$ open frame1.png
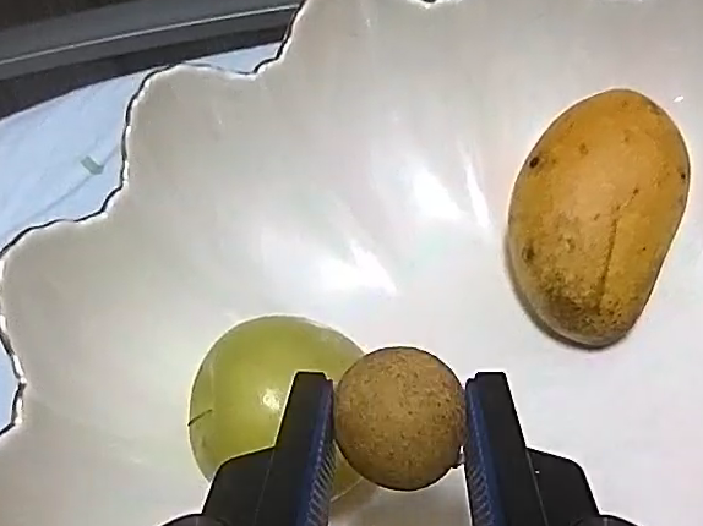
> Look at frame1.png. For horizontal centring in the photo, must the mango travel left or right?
Left
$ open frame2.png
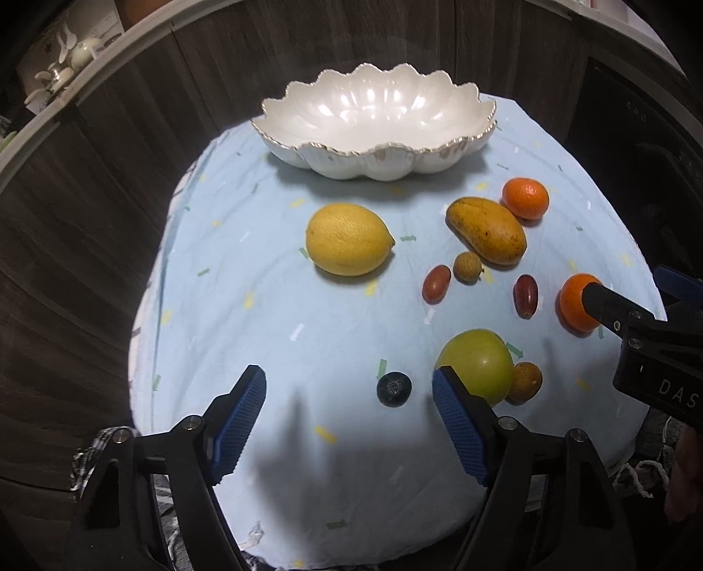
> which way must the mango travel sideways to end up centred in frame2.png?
Left
